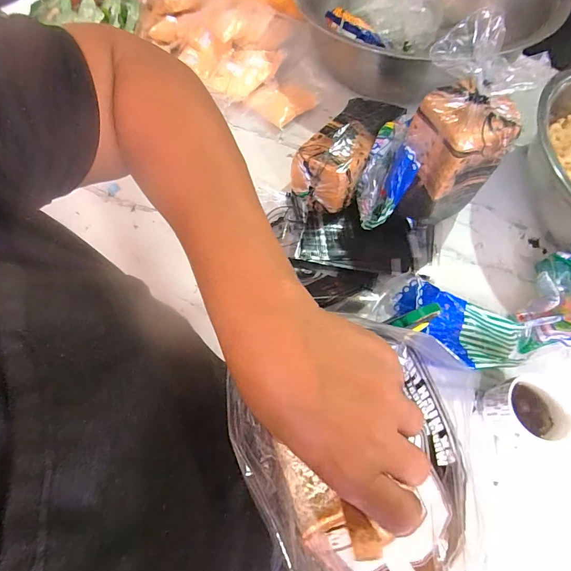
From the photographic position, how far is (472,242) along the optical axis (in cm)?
68.5

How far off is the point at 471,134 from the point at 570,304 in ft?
1.170

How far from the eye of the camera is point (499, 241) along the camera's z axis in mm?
691

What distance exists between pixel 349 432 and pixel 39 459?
12.9 cm

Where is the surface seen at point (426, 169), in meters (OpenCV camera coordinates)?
(0.228, -0.187, 0.559)

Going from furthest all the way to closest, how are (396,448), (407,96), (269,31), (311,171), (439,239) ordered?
(269,31) → (407,96) → (439,239) → (311,171) → (396,448)

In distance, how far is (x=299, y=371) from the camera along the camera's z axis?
0.173 metres

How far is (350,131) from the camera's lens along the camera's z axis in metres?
0.627

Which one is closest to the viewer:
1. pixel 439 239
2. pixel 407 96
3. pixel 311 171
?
pixel 311 171

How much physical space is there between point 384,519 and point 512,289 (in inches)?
24.67

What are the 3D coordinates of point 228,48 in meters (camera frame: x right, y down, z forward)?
(-0.147, -0.616, 0.884)

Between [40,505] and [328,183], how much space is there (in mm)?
577

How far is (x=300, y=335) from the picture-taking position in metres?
0.178

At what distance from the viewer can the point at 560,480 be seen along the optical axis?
20.19 inches

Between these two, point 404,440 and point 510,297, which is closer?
point 404,440

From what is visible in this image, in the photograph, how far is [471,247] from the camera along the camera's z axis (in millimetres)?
681

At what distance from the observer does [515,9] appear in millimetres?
907

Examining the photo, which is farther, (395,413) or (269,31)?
(269,31)

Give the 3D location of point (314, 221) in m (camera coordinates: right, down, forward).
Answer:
(0.059, -0.128, 0.693)

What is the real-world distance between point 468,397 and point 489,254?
0.279 m

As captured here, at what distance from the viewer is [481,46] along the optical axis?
398 millimetres

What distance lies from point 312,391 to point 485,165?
54.6cm
